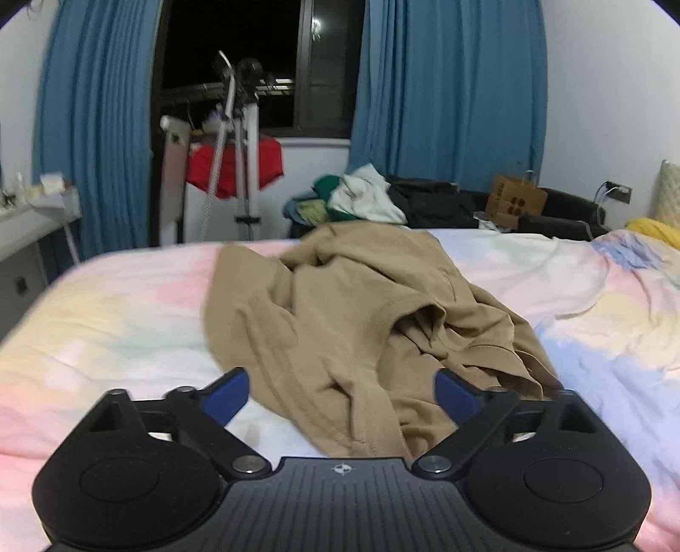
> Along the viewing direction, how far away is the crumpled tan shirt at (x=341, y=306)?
Approx. 29.5 centimetres.
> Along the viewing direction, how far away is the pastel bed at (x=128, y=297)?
Approx. 33.5 centimetres.
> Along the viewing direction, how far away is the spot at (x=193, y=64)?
Approx. 143.9 centimetres.
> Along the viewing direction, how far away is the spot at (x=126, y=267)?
Approx. 39.9 centimetres.
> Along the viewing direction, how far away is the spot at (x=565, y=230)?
Approx. 110.0 centimetres.
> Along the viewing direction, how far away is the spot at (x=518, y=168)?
Approx. 176.2 centimetres.
